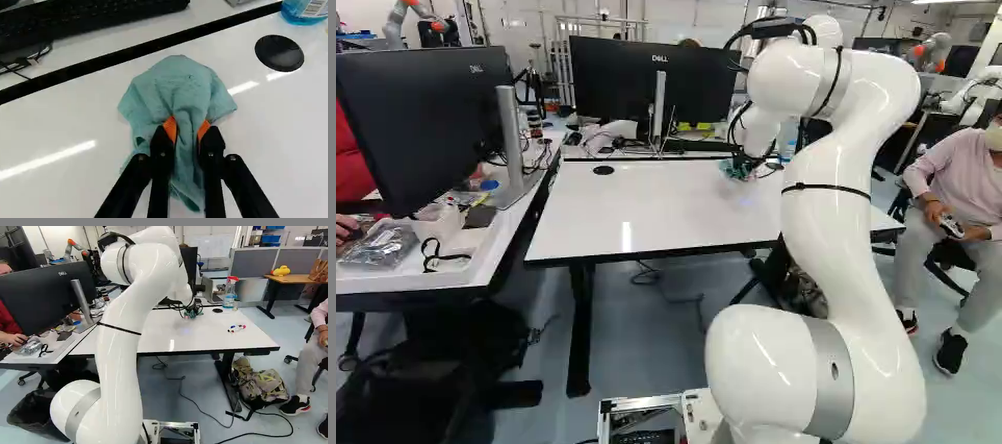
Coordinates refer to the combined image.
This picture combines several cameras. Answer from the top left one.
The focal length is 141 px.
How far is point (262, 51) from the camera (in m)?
0.266
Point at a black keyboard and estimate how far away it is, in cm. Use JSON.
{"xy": [92, 10], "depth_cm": 26.9}
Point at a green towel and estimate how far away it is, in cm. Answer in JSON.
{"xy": [180, 84], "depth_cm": 15.0}
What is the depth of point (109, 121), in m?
0.213
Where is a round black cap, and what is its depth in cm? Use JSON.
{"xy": [280, 53], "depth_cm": 26.3}
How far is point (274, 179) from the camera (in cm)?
17.9
